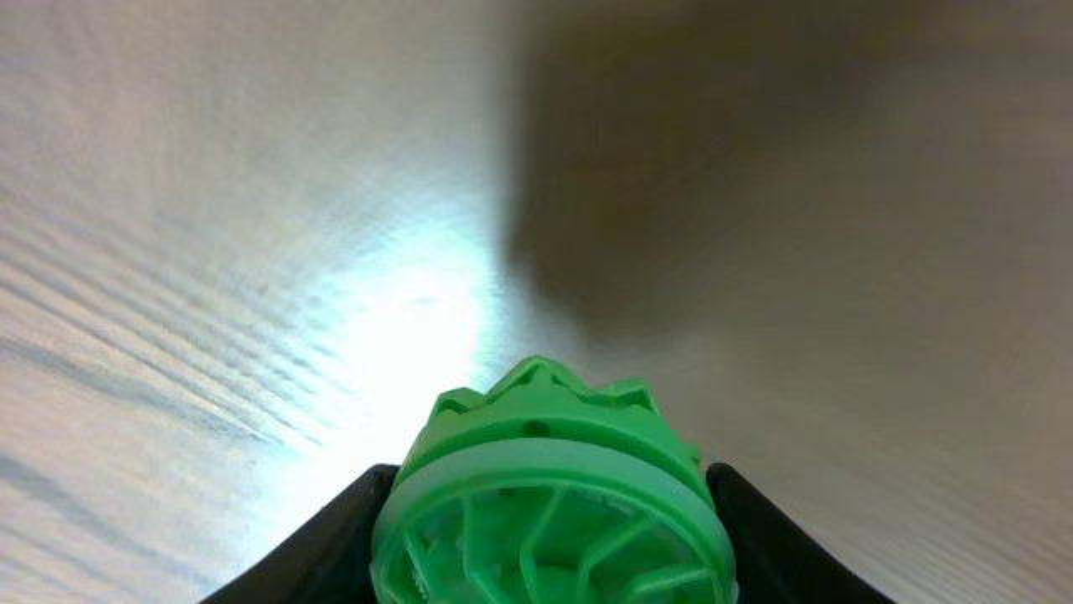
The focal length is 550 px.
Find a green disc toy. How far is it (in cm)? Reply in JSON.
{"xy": [549, 510], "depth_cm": 6.8}
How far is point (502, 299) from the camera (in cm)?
15.5
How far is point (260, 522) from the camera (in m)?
0.182
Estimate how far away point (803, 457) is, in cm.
17.1
